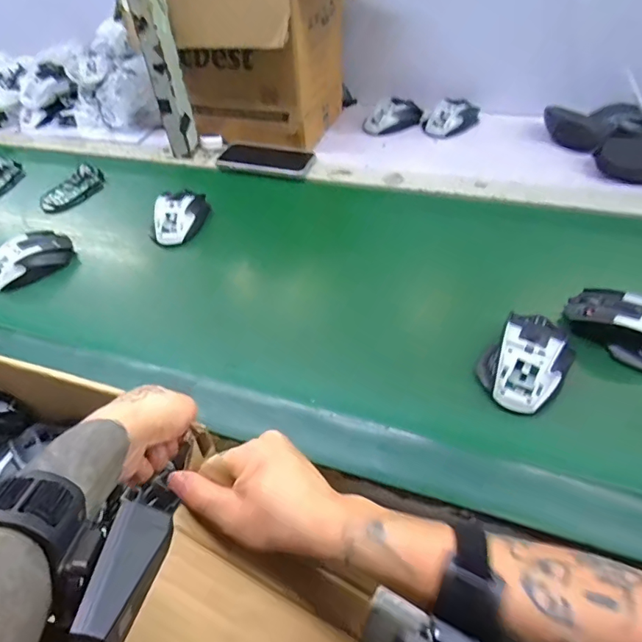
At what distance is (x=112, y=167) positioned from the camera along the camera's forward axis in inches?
31.55

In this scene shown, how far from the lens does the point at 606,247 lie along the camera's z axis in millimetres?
598

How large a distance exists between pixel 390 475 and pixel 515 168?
1.931 ft

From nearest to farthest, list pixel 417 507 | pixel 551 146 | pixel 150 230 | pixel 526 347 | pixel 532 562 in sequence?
pixel 532 562, pixel 417 507, pixel 526 347, pixel 150 230, pixel 551 146

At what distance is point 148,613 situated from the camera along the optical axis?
0.306 metres

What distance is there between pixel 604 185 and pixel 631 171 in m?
0.045

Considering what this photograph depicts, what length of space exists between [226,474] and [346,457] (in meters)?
0.115

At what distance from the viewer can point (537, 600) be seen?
0.914ft

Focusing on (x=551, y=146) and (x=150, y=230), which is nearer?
(x=150, y=230)

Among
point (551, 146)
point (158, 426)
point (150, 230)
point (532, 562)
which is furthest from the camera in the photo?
point (551, 146)

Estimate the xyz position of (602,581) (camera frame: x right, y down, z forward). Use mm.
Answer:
(161, 149, 282)

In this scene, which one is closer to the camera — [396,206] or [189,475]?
[189,475]

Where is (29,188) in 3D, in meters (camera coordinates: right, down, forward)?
(-0.508, -0.231, 0.767)

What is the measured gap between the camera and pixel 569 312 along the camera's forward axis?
0.510m

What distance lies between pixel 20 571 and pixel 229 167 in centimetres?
67.2

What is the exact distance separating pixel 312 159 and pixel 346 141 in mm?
76

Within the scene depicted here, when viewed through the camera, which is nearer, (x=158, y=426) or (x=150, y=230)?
(x=158, y=426)

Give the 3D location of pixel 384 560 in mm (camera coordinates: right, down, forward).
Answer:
(40, 151, 303)

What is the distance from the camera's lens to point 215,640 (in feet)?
1.044

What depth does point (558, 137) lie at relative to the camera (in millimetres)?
773

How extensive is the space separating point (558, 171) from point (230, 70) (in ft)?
1.765

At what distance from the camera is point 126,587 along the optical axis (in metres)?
0.224

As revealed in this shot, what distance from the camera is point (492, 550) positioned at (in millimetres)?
309
